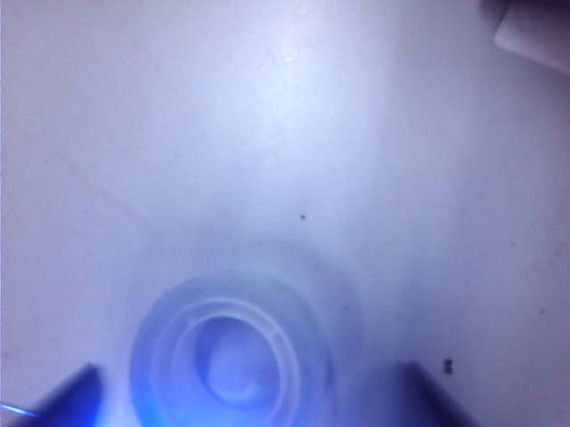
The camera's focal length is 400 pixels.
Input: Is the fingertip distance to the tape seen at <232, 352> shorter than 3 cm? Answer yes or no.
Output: yes
